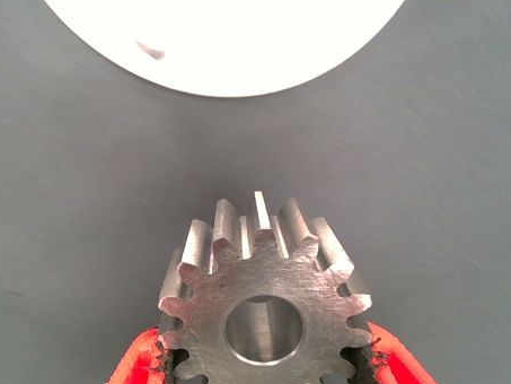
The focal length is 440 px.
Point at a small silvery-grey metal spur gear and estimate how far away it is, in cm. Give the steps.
Location: (262, 293)
Edge pixels: (178, 348), (349, 260)
Span in the image = sqrt((349 - 178)^2 + (348 - 260)^2) = 192 px
Real span ≈ 3.6 cm
Distance from the camera = focal length * real span / span in the image = 440 * 3.6 / 192 = 8.2 cm
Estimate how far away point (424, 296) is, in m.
0.18
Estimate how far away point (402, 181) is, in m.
0.17
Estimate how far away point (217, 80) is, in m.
0.14
